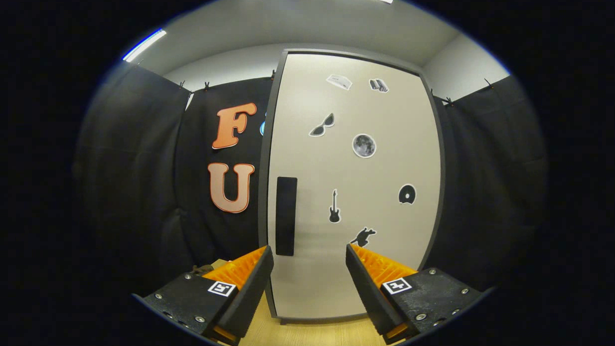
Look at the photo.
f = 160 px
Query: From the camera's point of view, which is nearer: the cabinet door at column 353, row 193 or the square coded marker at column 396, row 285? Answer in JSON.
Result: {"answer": "square coded marker"}
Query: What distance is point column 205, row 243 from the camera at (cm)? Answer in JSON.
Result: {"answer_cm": 77.9}
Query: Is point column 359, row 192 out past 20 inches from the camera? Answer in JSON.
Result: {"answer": false}
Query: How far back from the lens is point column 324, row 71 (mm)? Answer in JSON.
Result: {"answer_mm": 275}
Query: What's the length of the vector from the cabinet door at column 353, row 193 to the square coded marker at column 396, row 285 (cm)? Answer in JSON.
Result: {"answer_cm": 20.6}
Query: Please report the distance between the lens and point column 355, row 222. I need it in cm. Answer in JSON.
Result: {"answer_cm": 25.4}
